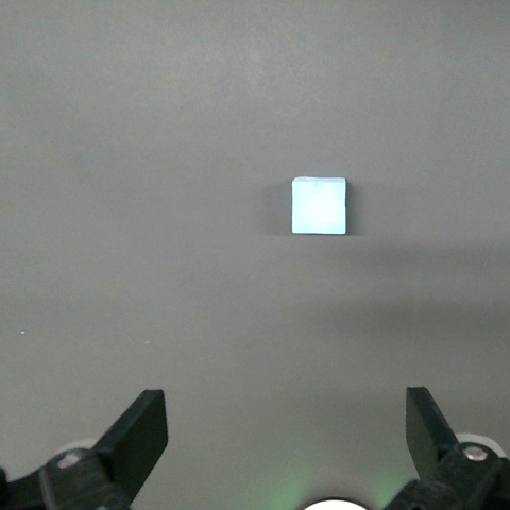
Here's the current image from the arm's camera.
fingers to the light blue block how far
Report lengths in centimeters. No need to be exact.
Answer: Around 34 centimeters, I'd say.
